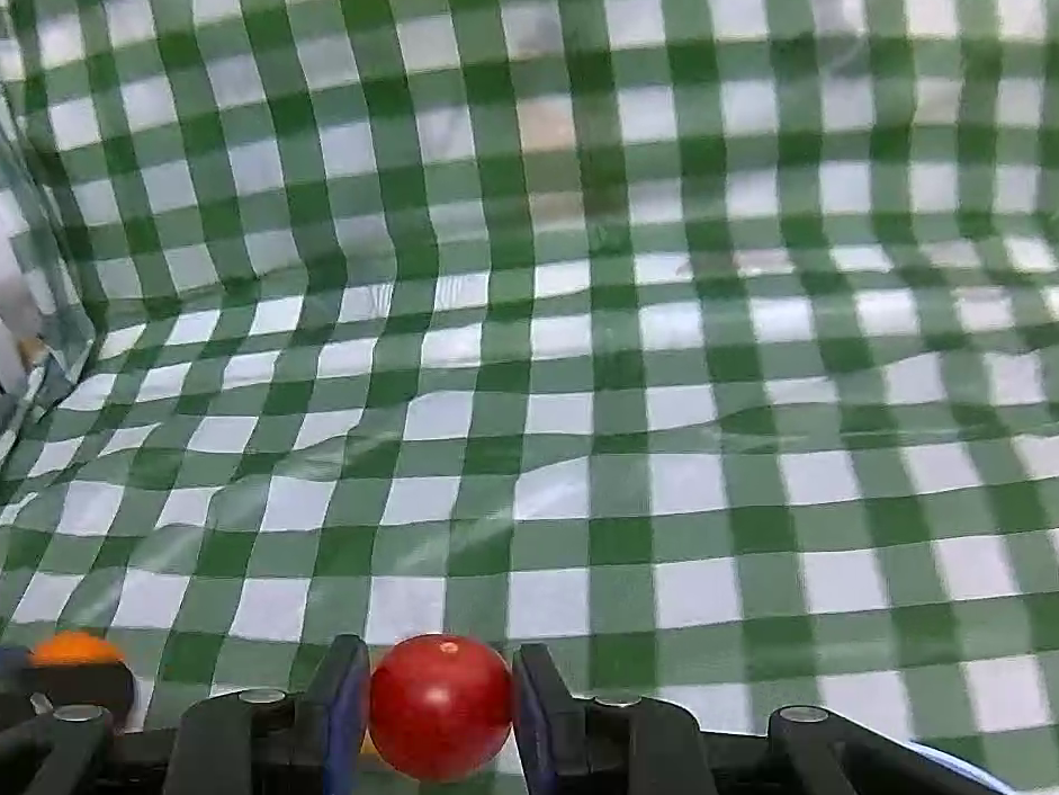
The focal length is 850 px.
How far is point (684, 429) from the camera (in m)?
0.391
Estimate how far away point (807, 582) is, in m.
0.315
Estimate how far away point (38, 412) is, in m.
0.510
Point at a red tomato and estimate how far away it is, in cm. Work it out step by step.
Location: (439, 691)
Opposite edges: (440, 635), (440, 780)
Size in pixels = 780 - 635 = 145 px
True size ≈ 2.4 cm
Depth = focal length · true size / size in pixels = 850 · 2.4 / 145 = 14.1 cm
